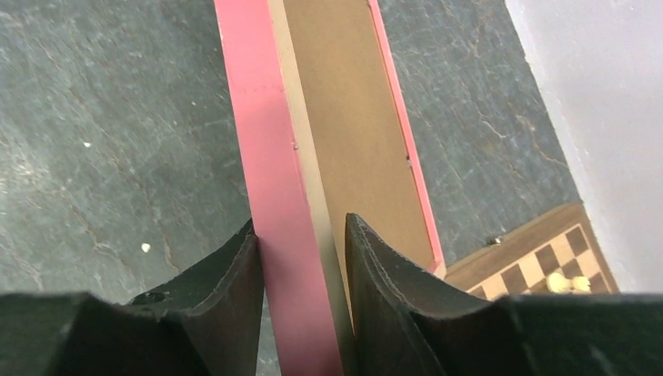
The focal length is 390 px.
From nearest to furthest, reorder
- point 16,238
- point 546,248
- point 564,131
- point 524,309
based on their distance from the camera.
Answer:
point 524,309, point 16,238, point 546,248, point 564,131

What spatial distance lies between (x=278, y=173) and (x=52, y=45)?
1.028ft

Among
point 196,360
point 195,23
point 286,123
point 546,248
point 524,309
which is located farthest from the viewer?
point 546,248

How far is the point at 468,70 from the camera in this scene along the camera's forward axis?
0.522 metres

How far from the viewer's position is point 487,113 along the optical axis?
519 mm

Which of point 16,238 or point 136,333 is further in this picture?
point 16,238

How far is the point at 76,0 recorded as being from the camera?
33.2cm

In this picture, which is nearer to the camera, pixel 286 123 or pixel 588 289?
pixel 286 123

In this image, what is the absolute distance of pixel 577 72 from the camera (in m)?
0.550

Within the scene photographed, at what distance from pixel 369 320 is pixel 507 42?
1.913 feet

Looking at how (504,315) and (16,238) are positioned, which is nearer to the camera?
(504,315)

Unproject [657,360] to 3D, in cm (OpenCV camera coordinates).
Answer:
(2.5, 1.3, 3.2)

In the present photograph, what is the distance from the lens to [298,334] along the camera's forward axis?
121 millimetres

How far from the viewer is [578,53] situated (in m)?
0.544

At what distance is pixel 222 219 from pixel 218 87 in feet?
0.420

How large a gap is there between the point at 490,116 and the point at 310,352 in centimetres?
47.8

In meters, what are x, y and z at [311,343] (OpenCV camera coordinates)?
(-0.006, 0.047, 0.120)

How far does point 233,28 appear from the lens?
0.437 ft

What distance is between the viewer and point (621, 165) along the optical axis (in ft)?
1.756

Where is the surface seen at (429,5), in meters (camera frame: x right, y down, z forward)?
(0.130, -0.242, 0.519)

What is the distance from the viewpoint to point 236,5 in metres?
0.133

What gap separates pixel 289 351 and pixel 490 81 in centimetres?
51.1

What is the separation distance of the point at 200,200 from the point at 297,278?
0.244 m
